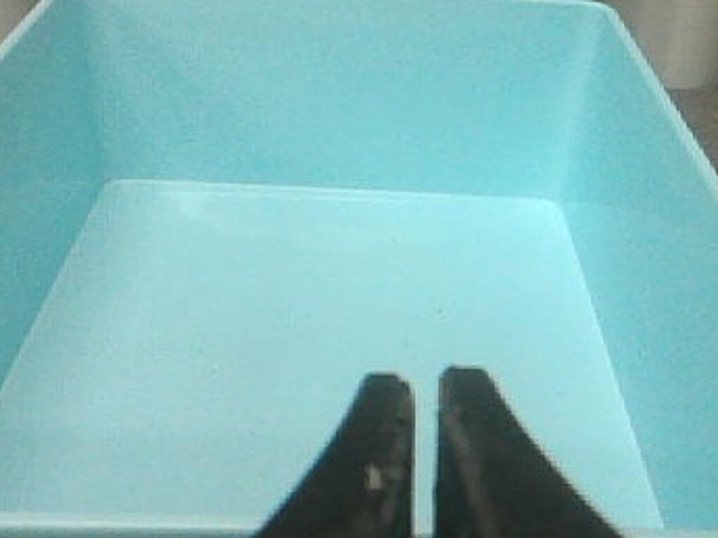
Q: how far pixel column 97, row 359 from pixel column 572, row 451
Answer in cm.
A: 17.2 cm
Q: how far pixel column 595, row 361 from pixel column 476, row 401
Answer in cm.
A: 30.5 cm
Q: how far pixel column 182, row 459 from pixel column 330, row 188
Answer in cm.
A: 18.9 cm
Q: Range to pixel column 182, row 459? Answer in cm.
A: 34.1 cm
